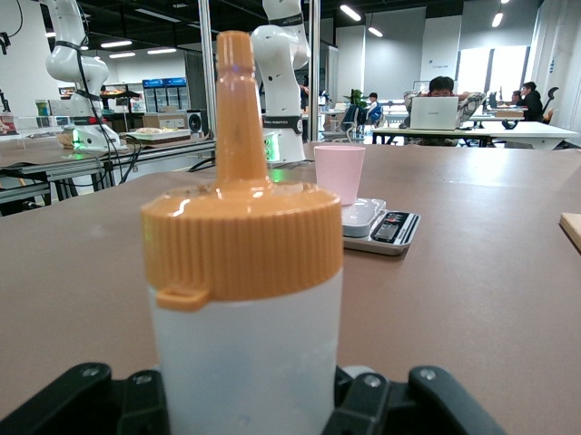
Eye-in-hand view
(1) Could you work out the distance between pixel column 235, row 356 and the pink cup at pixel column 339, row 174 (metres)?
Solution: Estimated: 0.440 m.
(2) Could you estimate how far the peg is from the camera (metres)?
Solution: This image doesn't seem to have a peg in it.
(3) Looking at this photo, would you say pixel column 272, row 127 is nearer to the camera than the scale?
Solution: No.
